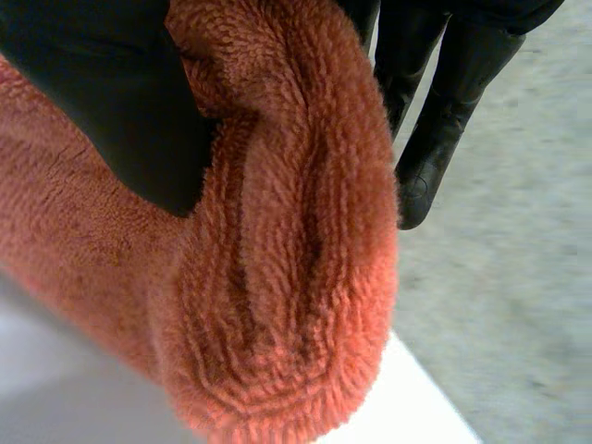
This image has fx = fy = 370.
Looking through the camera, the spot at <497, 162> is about 21 in away.
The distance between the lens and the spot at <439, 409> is 18 in.
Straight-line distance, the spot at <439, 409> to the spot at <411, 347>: 4 in.
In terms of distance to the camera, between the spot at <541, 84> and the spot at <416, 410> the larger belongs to the spot at <541, 84>.
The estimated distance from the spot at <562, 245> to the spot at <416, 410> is 12 in.
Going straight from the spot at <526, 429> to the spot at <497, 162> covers 14 in.
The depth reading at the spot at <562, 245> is 19 in.
